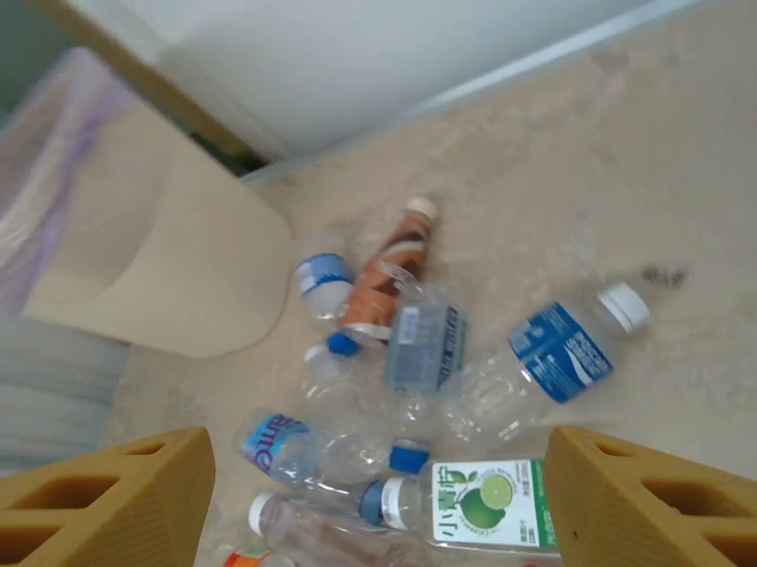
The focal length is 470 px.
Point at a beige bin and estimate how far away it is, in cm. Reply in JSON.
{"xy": [169, 256], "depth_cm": 46.8}
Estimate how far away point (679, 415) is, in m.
0.312
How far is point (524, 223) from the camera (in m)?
0.444
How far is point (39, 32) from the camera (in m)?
0.658
